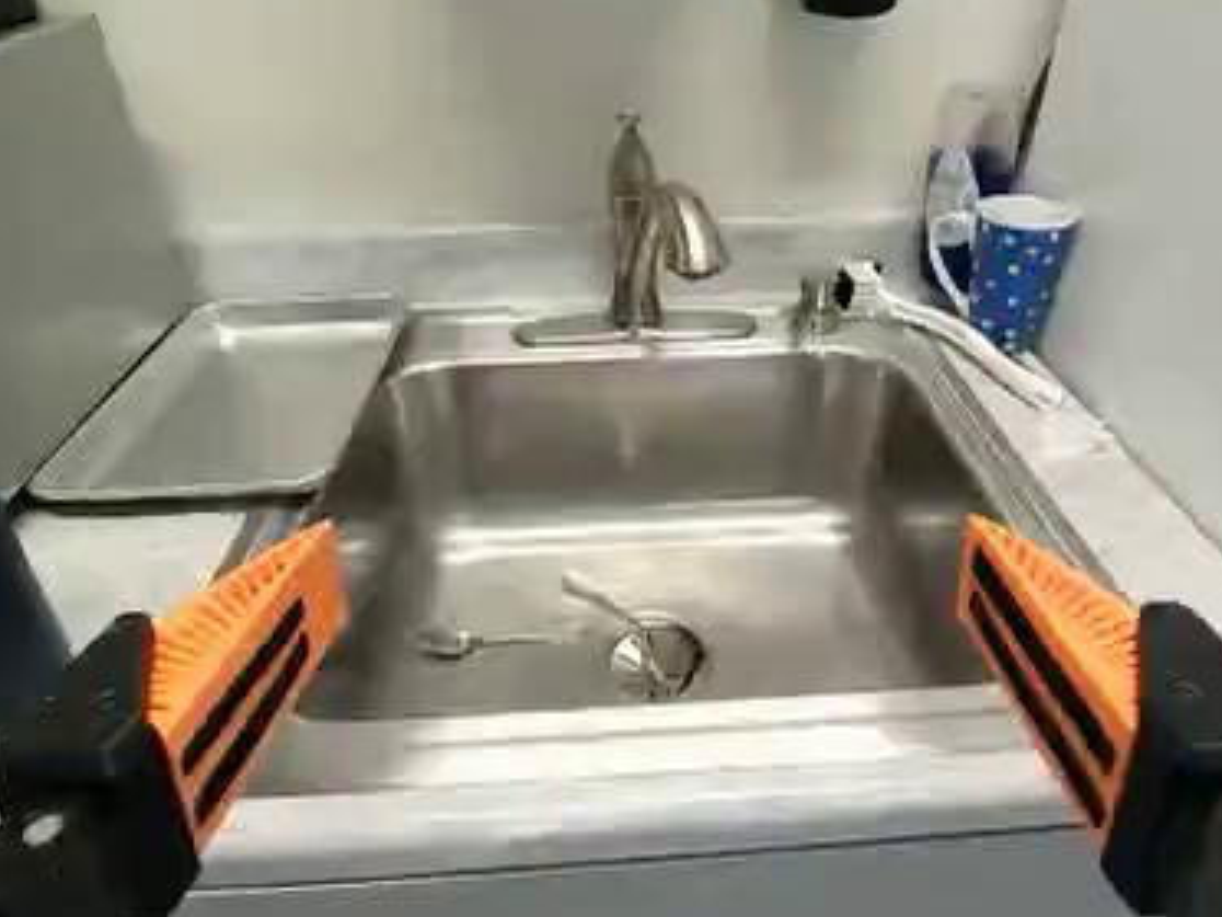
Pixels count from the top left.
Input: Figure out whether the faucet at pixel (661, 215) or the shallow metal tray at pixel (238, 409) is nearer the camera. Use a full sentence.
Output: Comparing the shallow metal tray at pixel (238, 409) and the faucet at pixel (661, 215), the smaller distance from the camera belongs to the faucet.
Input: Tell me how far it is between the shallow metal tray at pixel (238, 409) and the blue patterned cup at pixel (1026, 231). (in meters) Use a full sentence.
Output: Between the shallow metal tray at pixel (238, 409) and the blue patterned cup at pixel (1026, 231), the distance is 0.760 m.
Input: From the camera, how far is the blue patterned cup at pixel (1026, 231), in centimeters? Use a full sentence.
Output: Along the camera's viewing axis, the blue patterned cup at pixel (1026, 231) is 73.7 cm out.
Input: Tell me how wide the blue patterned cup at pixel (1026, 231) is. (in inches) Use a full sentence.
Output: The blue patterned cup at pixel (1026, 231) has a width of 3.1 in.
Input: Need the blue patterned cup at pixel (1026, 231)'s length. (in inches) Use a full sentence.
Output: Lengthwise, the blue patterned cup at pixel (1026, 231) comes in at around 5.7 in.
